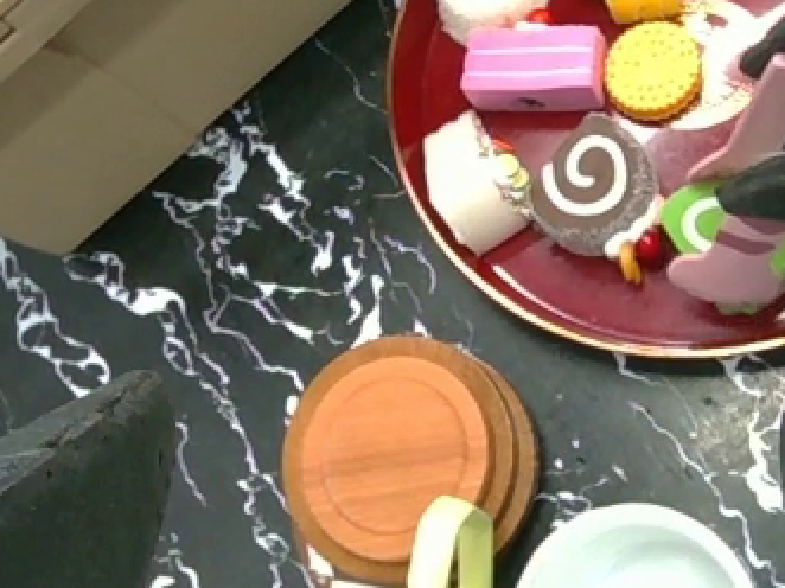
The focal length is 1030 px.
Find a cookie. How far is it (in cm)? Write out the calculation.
Position in the image: (658, 55)
Opposite edges: (605, 72), (700, 72)
Size in the image = 700 - 605 = 95 px
Real size ~ 4.5 cm
Depth = focal length * real size / size in the image = 1030 * 4.5 / 95 = 48.8 cm
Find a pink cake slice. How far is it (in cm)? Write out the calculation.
Position in the image: (532, 62)
Opposite edges: (463, 68), (601, 68)
Size in the image = 601 - 463 = 138 px
Real size ~ 6.8 cm
Depth = focal length * real size / size in the image = 1030 * 6.8 / 138 = 50.8 cm
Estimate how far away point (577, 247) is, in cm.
47.0
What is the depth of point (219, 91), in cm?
54.8
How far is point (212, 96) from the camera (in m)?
0.549
